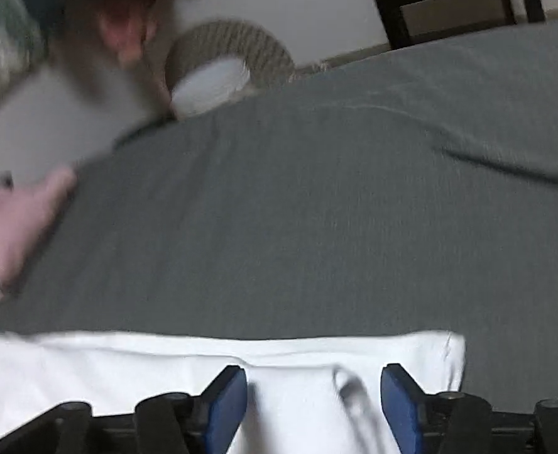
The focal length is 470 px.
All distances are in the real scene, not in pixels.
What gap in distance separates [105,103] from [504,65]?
1.508m

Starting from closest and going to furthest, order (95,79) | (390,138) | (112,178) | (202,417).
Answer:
1. (202,417)
2. (390,138)
3. (112,178)
4. (95,79)

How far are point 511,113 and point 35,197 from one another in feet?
1.537

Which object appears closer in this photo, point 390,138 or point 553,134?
point 553,134

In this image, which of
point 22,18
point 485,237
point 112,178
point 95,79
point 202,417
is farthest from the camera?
point 95,79

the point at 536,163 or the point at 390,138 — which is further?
the point at 390,138

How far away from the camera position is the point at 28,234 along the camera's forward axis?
436 millimetres

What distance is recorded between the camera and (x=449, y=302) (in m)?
0.188

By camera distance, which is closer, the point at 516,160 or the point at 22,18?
the point at 516,160

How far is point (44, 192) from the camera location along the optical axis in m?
0.474

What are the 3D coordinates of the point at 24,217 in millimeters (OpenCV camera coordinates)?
(-272, -14, 444)

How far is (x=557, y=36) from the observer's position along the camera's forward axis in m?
0.317

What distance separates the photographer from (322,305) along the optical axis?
0.717 ft

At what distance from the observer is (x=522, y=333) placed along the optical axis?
163mm

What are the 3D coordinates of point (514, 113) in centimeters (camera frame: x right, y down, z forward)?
(14.8, -7.5, 26.3)

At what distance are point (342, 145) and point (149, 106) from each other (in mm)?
1529

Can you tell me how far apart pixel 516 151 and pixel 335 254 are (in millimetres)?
119

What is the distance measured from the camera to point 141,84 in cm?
161.9

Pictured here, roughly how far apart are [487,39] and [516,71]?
0.243 feet

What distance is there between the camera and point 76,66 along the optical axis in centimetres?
142.7

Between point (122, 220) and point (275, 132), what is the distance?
0.498 ft

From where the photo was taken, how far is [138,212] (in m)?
0.387

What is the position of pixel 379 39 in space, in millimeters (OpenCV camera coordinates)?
(332, -646, 1471)
